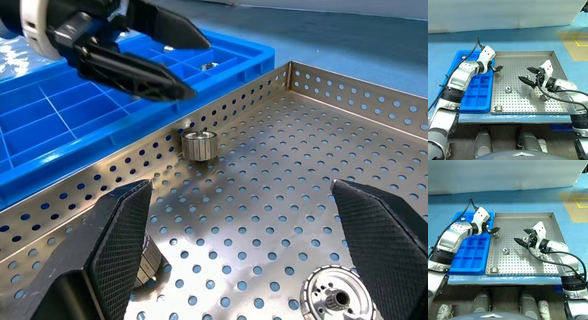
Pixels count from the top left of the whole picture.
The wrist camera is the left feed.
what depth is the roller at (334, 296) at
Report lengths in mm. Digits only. 138
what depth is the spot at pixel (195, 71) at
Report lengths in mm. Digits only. 389
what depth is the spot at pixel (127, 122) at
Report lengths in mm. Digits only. 251
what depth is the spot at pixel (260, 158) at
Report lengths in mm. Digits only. 265
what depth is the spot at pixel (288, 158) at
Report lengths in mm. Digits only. 262
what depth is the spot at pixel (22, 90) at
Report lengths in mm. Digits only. 377
